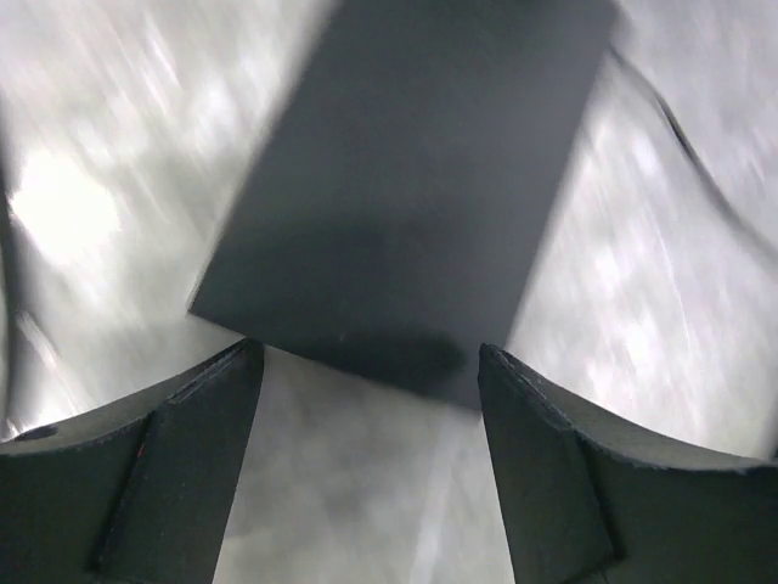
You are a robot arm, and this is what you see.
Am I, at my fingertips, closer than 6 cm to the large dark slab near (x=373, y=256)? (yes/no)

Yes.

